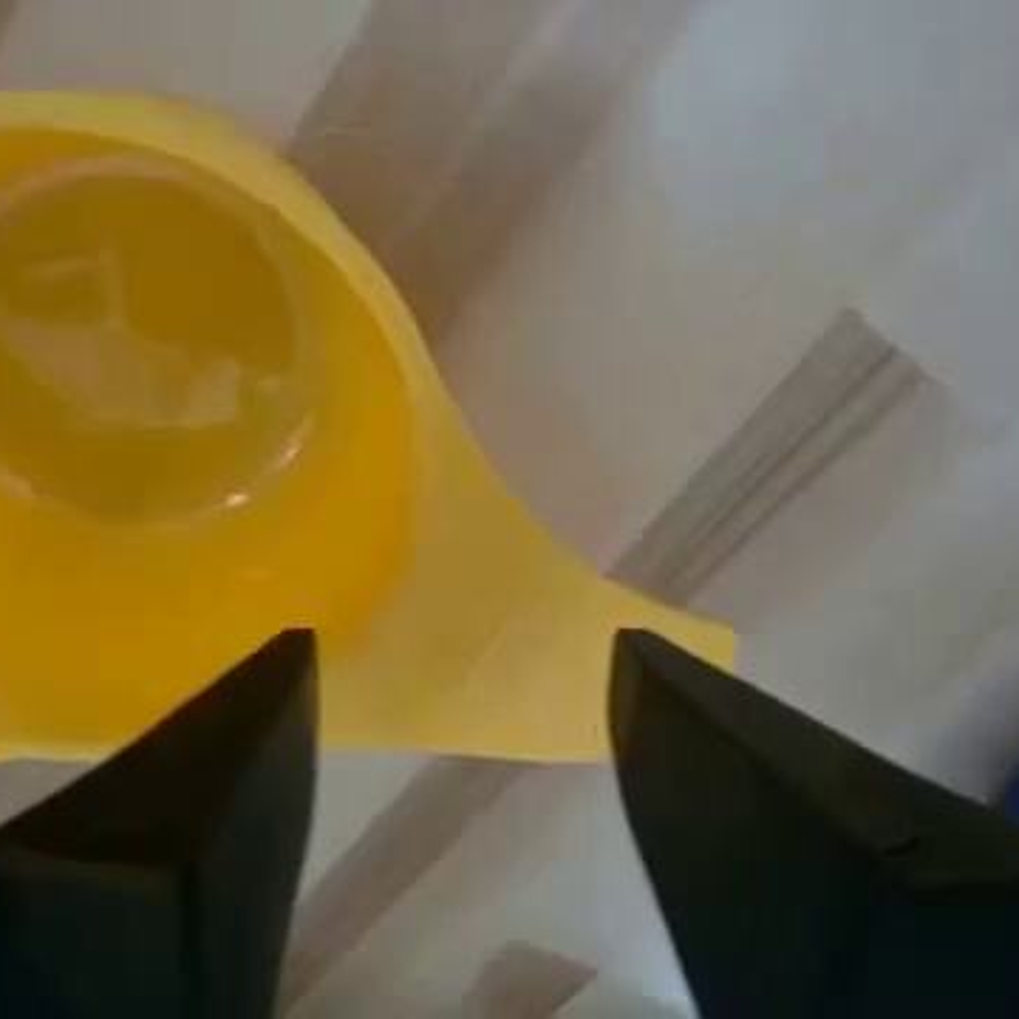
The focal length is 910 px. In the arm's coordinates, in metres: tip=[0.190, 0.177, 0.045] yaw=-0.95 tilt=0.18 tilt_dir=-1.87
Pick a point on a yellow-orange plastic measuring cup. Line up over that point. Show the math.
Yellow-orange plastic measuring cup: at (21, 366)
Going straight down, the gripper lands at: (468, 663)
Gap right in the image ≈ -0.057 m
Gap up in the image ≈ 0.025 m
Image right, in the arm's axes = (cos(yaw), sin(yaw)) = (cos(-0.95), sin(-0.95)) = (0.582, -0.813)
Image up, in the arm's axes = (-sin(yaw), cos(yaw)) = (0.813, 0.582)
Move = gap right × image right + gap up × image up = -0.057 × (0.582, -0.813) + 0.025 × (0.813, 0.582) = (-0.013, 0.061) m
New position = tip + move = (0.190, 0.177) + (-0.013, 0.061) = (0.177, 0.238) m
Length of the move = √((-0.013)² + 0.061²) = 0.062 m
Lined up already (within 0.02 m)? 0.062 ≥ 0.02, so no
